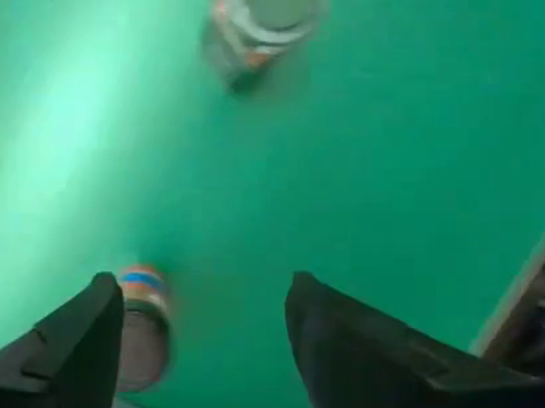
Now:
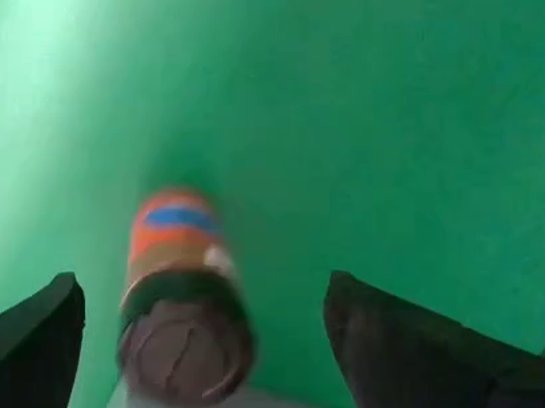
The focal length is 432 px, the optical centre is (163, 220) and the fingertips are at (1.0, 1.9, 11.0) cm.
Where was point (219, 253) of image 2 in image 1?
[162, 301]
